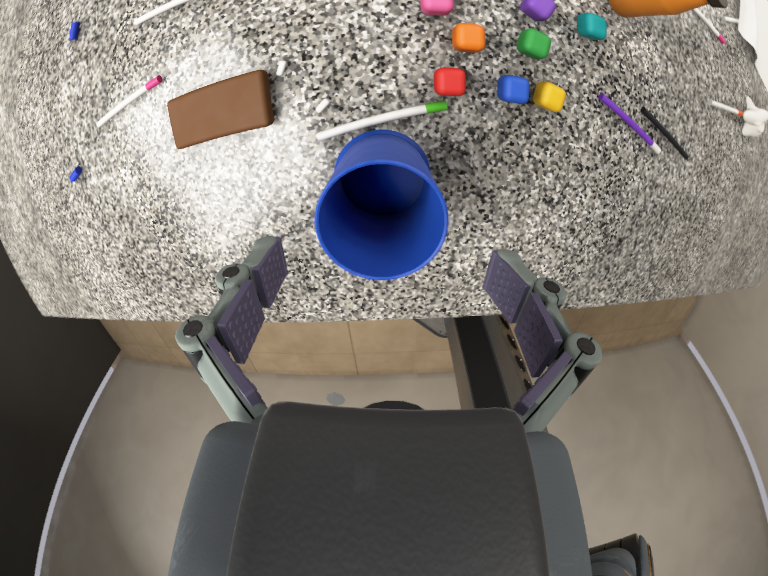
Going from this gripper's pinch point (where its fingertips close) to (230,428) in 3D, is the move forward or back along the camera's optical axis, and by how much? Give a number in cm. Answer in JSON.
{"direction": "back", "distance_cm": 9.2}

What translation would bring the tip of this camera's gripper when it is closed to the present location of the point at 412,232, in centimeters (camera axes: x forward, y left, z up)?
(14.2, -2.5, 4.0)

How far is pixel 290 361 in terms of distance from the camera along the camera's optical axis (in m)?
1.71

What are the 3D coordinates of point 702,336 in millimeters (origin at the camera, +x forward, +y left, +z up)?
(1349, -2654, -404)

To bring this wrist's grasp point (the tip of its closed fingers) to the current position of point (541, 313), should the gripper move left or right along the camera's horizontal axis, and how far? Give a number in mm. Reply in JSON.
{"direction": "right", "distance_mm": 54}

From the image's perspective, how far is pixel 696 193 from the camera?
11.07 inches

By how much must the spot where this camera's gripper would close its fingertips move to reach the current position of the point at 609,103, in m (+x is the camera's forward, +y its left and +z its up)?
(0.087, -0.269, 0.208)

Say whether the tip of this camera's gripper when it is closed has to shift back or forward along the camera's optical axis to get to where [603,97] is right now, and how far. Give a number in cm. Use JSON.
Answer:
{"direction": "forward", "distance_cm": 8.4}

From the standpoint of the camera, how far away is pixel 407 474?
0.080ft

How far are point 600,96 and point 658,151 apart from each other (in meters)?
0.14

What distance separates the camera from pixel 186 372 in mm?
1782

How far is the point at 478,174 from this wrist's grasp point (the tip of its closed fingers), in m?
0.23

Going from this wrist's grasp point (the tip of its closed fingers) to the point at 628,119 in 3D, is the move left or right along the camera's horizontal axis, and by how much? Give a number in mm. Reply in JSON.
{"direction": "right", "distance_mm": 308}

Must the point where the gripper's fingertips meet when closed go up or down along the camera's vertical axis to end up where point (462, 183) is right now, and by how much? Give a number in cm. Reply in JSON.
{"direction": "up", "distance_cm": 10.8}

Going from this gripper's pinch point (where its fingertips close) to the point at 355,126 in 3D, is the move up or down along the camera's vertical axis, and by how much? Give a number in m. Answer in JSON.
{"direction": "up", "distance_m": 0.153}

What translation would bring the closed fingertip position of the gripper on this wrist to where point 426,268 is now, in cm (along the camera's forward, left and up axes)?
(25.3, -5.4, 1.2)

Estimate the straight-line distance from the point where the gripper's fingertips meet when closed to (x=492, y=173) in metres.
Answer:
0.24

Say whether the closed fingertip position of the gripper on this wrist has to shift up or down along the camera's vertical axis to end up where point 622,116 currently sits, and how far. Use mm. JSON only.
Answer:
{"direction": "up", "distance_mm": 201}
